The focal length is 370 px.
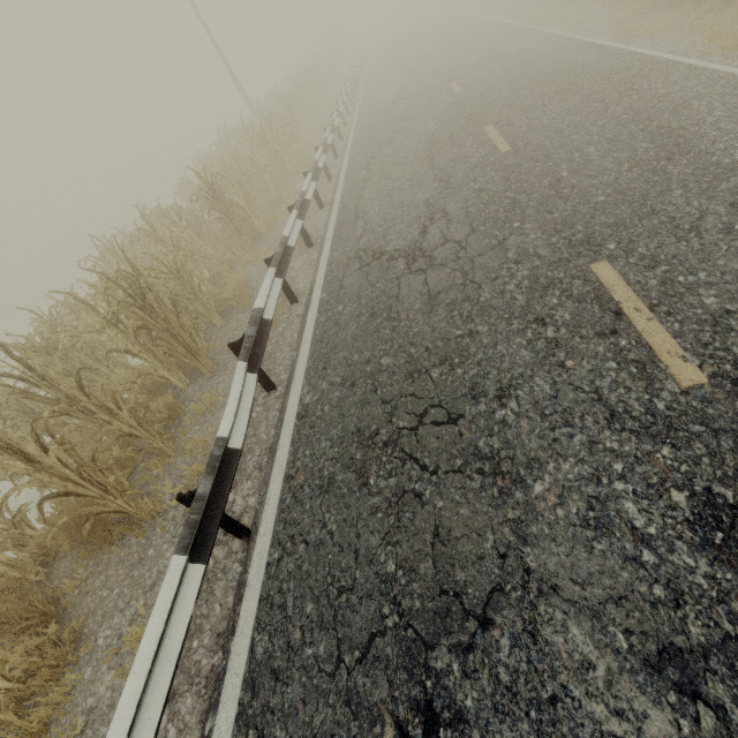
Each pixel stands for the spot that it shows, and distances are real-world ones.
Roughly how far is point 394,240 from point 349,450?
395cm

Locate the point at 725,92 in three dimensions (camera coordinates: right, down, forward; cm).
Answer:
(540, -418, 559)

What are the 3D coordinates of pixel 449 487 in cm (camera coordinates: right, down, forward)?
(64, 94, 292)

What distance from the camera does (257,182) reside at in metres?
12.4

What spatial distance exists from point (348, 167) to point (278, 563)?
1017 centimetres

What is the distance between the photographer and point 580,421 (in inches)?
113

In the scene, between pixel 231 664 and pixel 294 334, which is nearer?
pixel 231 664

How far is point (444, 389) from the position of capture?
11.8 ft

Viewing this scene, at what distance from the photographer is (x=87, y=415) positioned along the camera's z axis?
494 centimetres

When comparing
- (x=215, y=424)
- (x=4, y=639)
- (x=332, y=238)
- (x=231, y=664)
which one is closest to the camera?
(x=231, y=664)

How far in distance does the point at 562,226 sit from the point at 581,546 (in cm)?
387

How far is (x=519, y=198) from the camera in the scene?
5.49m

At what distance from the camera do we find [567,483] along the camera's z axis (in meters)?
2.60

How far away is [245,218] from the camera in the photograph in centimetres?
912

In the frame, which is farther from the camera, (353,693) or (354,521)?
(354,521)

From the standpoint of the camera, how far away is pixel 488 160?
22.4 ft

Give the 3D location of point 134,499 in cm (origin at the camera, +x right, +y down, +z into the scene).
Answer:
(-264, 147, 415)

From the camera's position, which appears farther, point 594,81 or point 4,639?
point 594,81

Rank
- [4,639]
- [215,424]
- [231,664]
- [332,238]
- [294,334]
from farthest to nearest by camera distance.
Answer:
[332,238] > [294,334] > [215,424] > [4,639] > [231,664]

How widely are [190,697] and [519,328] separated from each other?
4182 millimetres

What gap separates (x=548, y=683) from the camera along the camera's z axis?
198 centimetres

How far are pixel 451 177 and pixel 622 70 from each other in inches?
179
